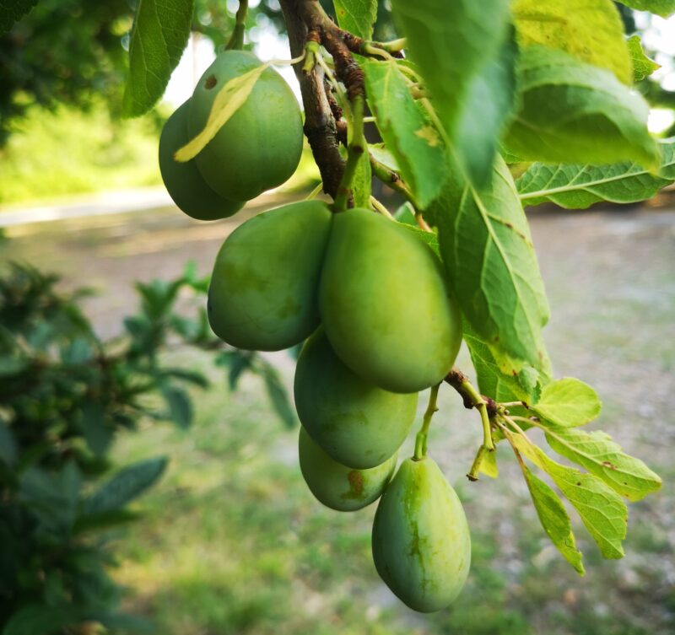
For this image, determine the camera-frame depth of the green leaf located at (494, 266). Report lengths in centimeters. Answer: 20.9
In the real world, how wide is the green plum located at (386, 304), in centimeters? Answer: 2.9
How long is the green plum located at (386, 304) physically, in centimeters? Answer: 4.3
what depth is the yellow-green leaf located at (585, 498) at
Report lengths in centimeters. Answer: 27.5
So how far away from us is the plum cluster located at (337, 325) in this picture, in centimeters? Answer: 21.6
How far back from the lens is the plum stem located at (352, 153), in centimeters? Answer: 21.8
